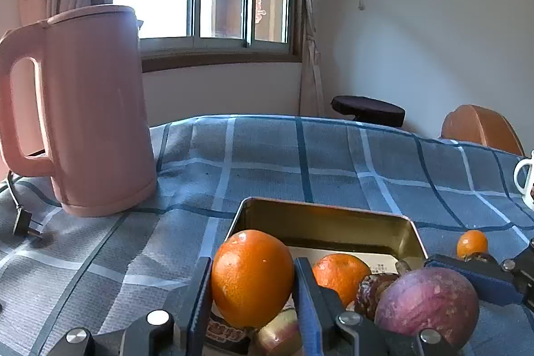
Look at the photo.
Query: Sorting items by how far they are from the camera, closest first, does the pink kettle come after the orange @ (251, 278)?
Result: yes
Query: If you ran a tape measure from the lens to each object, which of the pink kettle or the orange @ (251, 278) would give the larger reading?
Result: the pink kettle
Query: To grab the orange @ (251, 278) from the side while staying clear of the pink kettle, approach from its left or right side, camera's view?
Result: right
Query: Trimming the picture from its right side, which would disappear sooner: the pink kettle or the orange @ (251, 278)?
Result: the orange
